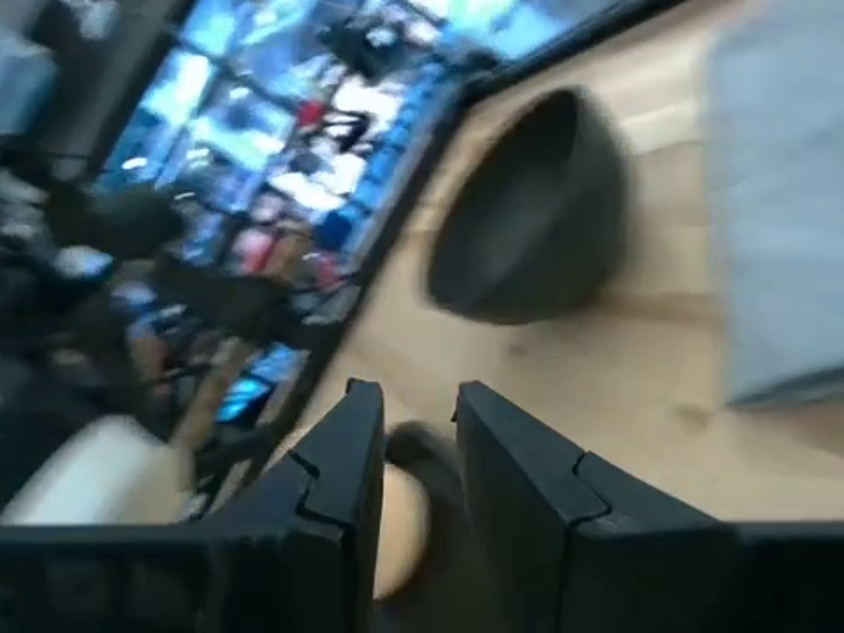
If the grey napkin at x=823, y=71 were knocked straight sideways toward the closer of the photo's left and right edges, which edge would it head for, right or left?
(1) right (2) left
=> 1
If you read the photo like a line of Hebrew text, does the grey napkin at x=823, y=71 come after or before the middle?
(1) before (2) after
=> 1
